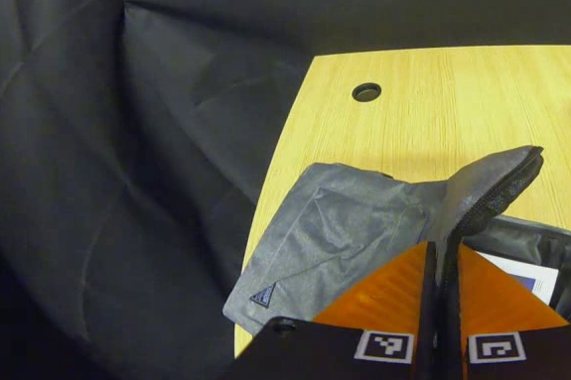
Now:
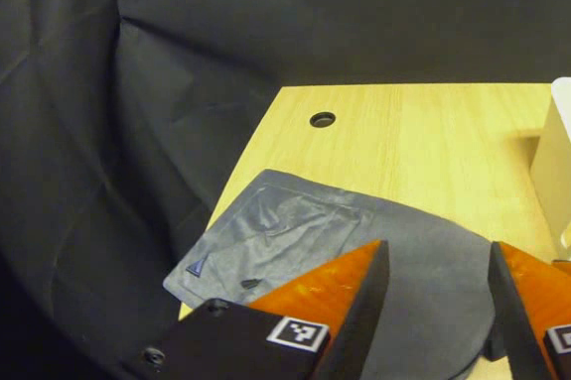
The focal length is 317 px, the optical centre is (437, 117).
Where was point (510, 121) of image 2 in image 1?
out of view
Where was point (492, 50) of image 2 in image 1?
[550, 12]
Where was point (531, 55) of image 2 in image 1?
out of view
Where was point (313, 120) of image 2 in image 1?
[355, 93]
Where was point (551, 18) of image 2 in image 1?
out of view
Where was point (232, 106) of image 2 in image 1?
[260, 82]
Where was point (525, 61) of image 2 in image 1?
out of view
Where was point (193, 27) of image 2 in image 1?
[208, 0]
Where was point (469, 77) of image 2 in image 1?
[523, 41]
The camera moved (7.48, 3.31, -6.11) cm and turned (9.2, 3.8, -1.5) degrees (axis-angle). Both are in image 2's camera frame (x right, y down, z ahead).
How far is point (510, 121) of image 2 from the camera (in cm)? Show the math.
In image 1: out of view, so can't triangulate
Depth: about 66.9 cm
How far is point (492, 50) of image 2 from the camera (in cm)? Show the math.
In image 1: (550, 12)
Lens distortion: too large to triangulate
Depth: about 72.1 cm
